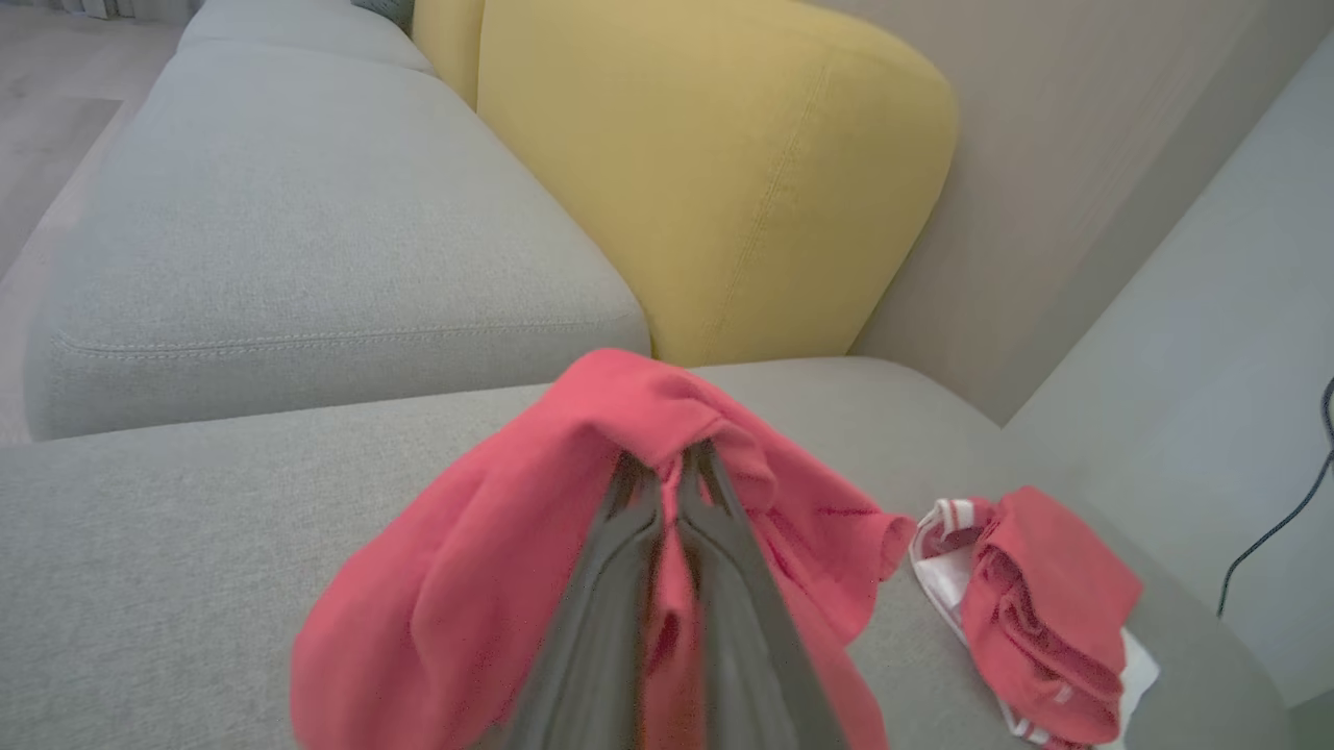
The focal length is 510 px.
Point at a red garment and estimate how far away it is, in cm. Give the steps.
Location: (1054, 586)
Endpoints: (961, 604), (1122, 625)
Span in pixels = √((1122 - 961)² + (625 - 604)²) = 162 px
Actual span ≈ 9.1 cm
Distance = focal length × actual span / span in pixels = 510 × 9.1 / 162 = 28.6 cm
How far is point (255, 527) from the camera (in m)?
0.241
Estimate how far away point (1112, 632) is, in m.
0.272
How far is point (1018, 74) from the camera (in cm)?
58.0
